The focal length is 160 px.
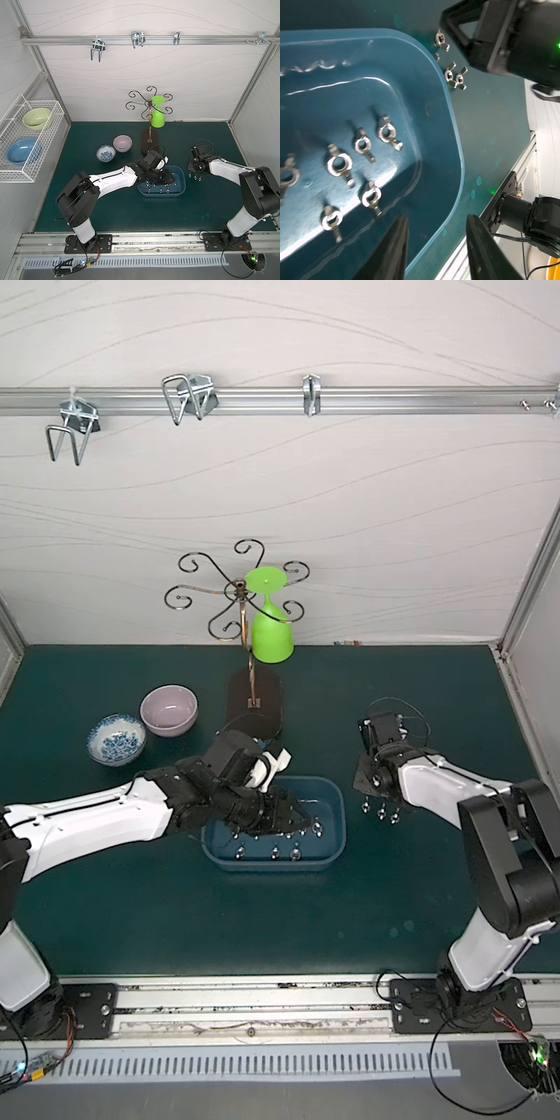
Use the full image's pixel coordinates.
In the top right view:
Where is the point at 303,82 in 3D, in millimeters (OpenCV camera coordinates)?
(-88, -42, 130)

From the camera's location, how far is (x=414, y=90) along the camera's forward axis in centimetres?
16.5

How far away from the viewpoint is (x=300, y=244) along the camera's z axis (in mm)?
142

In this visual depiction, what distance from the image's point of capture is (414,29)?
188 millimetres

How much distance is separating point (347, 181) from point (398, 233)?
96 millimetres

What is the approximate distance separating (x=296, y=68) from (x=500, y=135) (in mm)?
354

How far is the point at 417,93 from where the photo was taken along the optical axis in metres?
0.165

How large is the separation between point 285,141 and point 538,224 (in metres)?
0.390

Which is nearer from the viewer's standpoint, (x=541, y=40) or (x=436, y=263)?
(x=541, y=40)

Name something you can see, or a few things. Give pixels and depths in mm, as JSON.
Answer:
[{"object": "bench", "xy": [491, 135], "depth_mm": 315}, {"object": "box", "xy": [458, 154], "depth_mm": 160}]

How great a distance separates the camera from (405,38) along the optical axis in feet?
0.369

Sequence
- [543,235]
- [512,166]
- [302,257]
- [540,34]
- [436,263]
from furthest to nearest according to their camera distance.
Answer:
1. [512,166]
2. [543,235]
3. [436,263]
4. [302,257]
5. [540,34]

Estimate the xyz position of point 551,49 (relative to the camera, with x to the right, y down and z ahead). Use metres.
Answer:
(0.099, -0.063, 0.104)

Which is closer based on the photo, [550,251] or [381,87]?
[381,87]

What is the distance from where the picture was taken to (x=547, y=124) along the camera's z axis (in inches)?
17.79

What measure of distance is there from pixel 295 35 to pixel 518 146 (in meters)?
0.471

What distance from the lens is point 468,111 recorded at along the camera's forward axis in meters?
0.264

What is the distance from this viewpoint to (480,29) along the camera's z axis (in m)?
0.128
